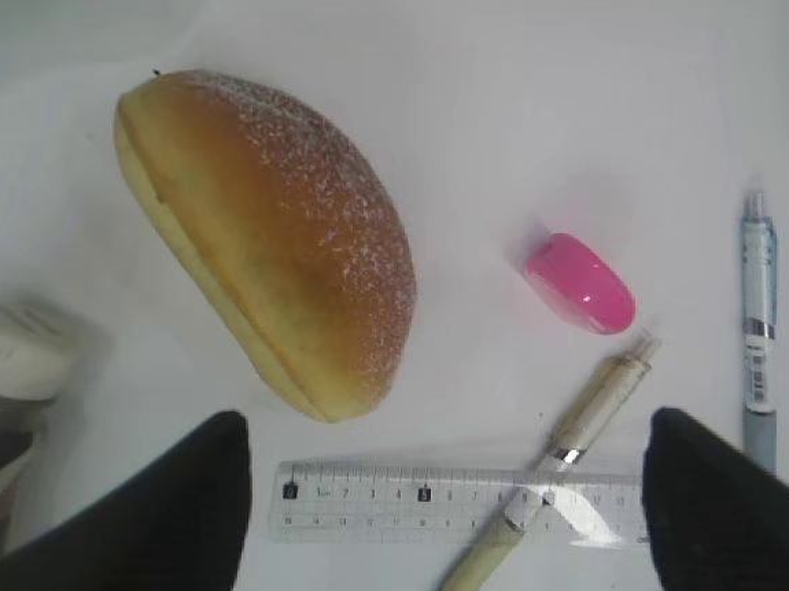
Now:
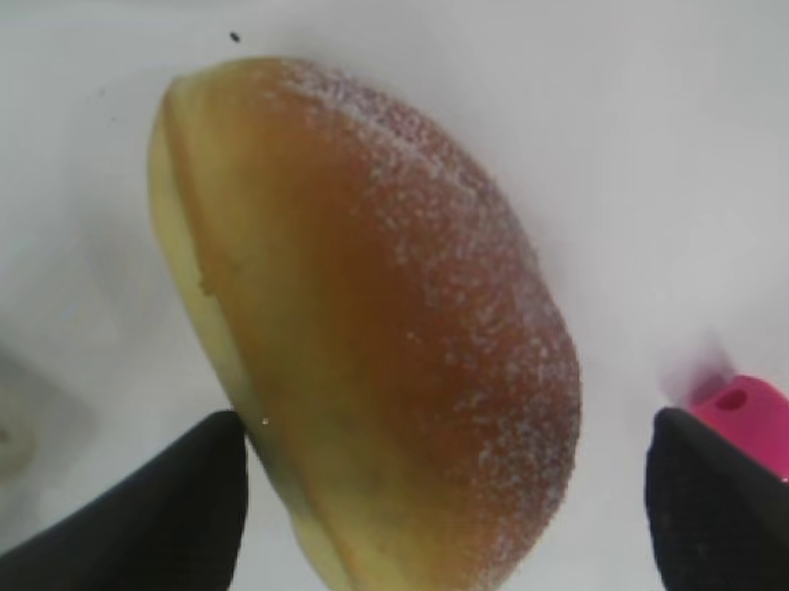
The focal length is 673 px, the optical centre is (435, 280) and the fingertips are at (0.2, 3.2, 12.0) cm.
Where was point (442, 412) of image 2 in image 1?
[312, 247]
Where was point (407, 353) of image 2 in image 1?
[282, 215]
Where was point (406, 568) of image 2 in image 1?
[322, 359]
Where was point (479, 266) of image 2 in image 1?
[313, 158]
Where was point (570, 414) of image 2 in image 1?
[395, 241]
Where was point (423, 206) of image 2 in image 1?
[273, 130]
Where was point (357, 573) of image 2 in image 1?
[294, 372]
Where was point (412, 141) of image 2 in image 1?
[269, 103]
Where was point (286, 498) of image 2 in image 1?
[239, 337]
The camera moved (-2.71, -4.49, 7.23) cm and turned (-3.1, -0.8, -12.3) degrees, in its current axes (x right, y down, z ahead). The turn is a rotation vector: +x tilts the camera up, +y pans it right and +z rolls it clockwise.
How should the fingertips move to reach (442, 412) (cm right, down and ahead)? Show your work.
In image 1: (312, 247)
Lens distortion: small
Without the rotation = (312, 247) rotated by (3.1, 0.8, 12.3) degrees = (335, 186)
Disparity in y = 186 - 412 = -226 px
Pixels from centre = 186 - 280 = -94 px
Depth = (focal length · move down - pixels from centre · move ahead) / disparity = (673 · (-4.49) - (-94) · 7.23) / (-226) = (-3021.77 - (-679.62)) / (-226) = -2342.15 / (-226) = 10.4 cm
Right of the camera = (x - centre x) · depth / focal length = (442 - 435) · 10.4 / 673 = 0.1 cm
Down from the camera = (y - centre y) · depth / focal length = (412 - 280) · 10.4 / 673 = 2.0 cm
Offset = (right, down, depth) - fingertips = (0.1, 2.0, 10.4) - (0.2, 3.2, 12.0) = (-0.1, -1.2, -1.6) cm
Is that point where the fingertips would close? maybe
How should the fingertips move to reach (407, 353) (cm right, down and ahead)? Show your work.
In image 1: (282, 215)
Lens distortion: small
Without the rotation = (282, 215) rotated by (3.1, 0.8, 12.3) degrees = (312, 148)
Disparity in y = 148 - 353 = -205 px
Pixels from centre = 148 - 280 = -132 px
Depth = (focal length · move down - pixels from centre · move ahead) / disparity = (673 · (-4.49) - (-132) · 7.23) / (-205) = (-3021.77 - (-954.36)) / (-205) = -2067.41 / (-205) = 10.1 cm
Right of the camera = (x - centre x) · depth / focal length = (407 - 435) · 10.1 / 673 = -0.4 cm
Down from the camera = (y - centre y) · depth / focal length = (353 - 280) · 10.1 / 673 = 1.1 cm
Offset = (right, down, depth) - fingertips = (-0.4, 1.1, 10.1) - (0.2, 3.2, 12.0) = (-0.6, -2.1, -1.9) cm
Is that point where the fingertips would close? no
